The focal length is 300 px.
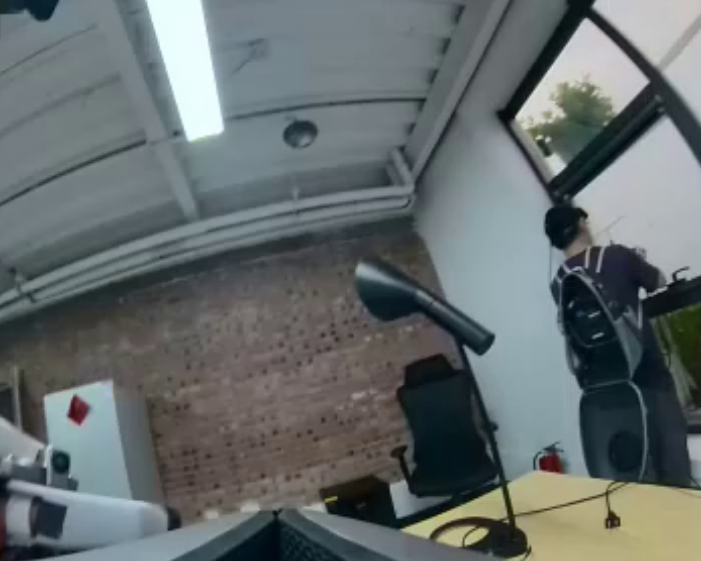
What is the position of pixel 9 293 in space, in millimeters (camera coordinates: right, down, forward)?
(-2763, -104, 1587)

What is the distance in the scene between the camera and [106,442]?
3.998 feet

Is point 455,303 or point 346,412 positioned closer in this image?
point 346,412

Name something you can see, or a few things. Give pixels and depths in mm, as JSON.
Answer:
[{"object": "lamp", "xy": [419, 303], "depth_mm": 589}]

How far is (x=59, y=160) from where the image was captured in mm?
1428

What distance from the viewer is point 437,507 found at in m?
1.93

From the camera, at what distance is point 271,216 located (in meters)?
2.36

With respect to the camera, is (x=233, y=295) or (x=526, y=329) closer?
(x=526, y=329)

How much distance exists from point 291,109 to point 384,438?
2429 mm

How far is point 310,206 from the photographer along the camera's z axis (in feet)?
7.78

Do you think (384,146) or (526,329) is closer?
(526,329)

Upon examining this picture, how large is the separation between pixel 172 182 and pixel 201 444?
1.91 metres

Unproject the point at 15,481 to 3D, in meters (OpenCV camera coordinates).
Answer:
(-0.192, 0.106, 0.082)

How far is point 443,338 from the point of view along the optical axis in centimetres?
258.2

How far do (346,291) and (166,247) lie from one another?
1485 millimetres

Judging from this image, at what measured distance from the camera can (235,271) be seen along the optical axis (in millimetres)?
2472

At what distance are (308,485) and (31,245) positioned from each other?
10.099ft

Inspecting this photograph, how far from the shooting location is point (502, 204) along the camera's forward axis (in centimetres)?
203.6
